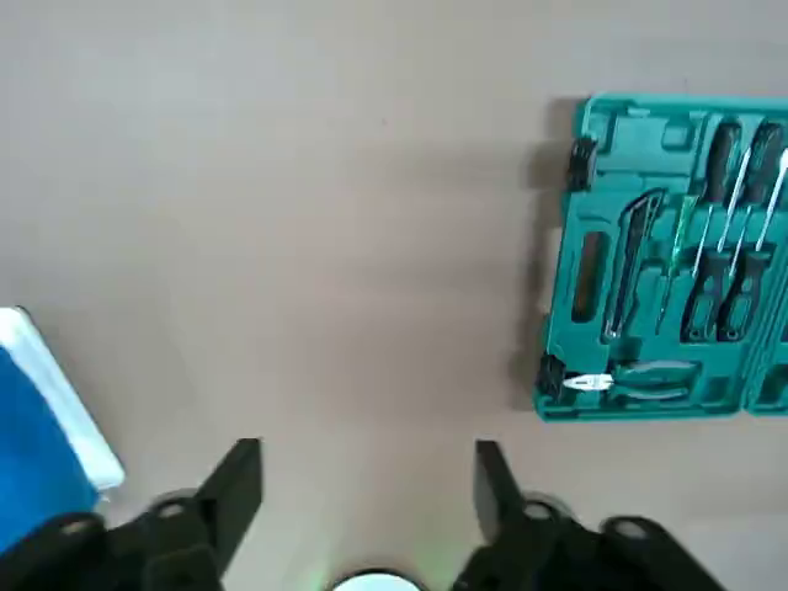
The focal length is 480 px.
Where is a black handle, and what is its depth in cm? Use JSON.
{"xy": [702, 310], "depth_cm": 52.3}
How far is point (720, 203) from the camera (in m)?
0.48
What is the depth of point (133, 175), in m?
0.46
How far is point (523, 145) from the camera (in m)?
0.47
